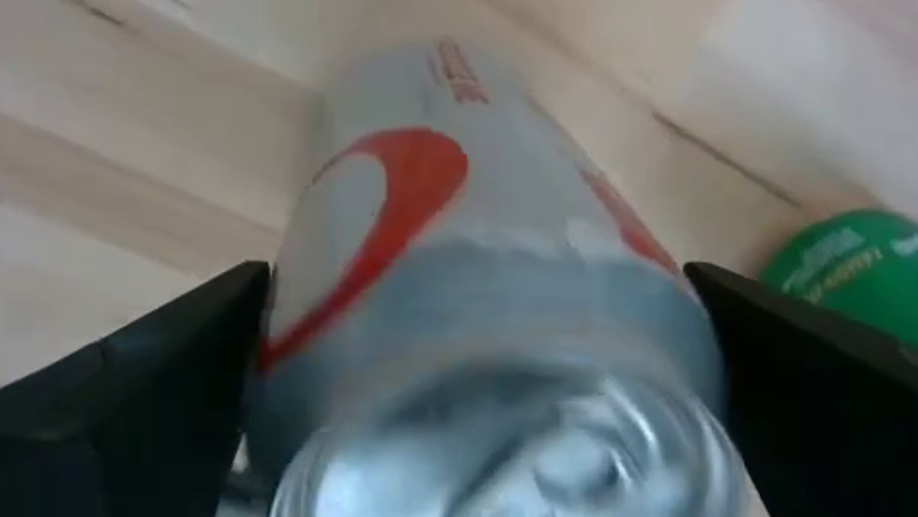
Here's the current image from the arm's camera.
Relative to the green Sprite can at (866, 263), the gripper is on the left.
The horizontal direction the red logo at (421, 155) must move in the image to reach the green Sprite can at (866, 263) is right.
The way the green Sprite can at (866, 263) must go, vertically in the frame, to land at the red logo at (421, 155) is up.
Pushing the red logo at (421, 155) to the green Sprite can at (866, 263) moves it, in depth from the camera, farther
